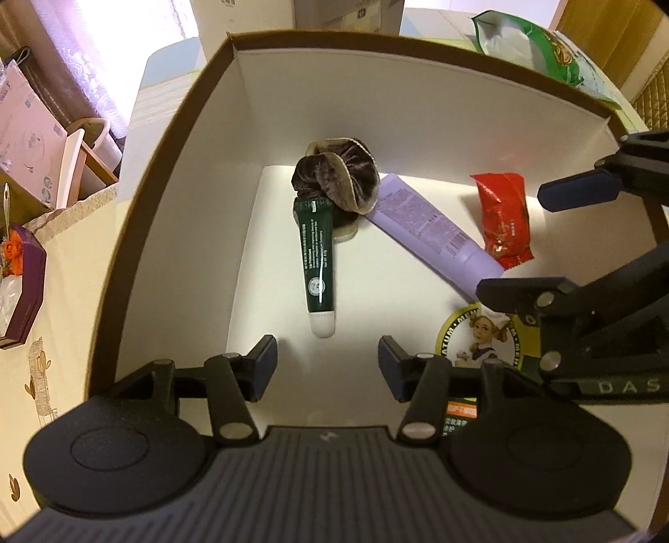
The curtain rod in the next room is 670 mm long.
The spot at pixel x=99, y=88 and the cartoon girl at x=480, y=338: which is further from the camera?
the spot at pixel x=99, y=88

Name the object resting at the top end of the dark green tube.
It is a dark, gathered fabric scrunchie with a lighter edge.

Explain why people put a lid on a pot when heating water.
A lid traps heat and steam, so the water boils sooner and uses less energy.

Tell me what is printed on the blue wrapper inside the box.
The small shiny wrapper inside the box is red, not blue, and its print isn't clear enough to read.

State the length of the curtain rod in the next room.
The curtain rod in the next room is 670 mm long.

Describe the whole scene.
A black gripper reaches over an open white box with a brown rim that holds a few small items, including two tubes, a fabric scrunchie and a shiny wrapper. Around the box is a light patterned surface with other household items, and bright light comes in from the upper left.

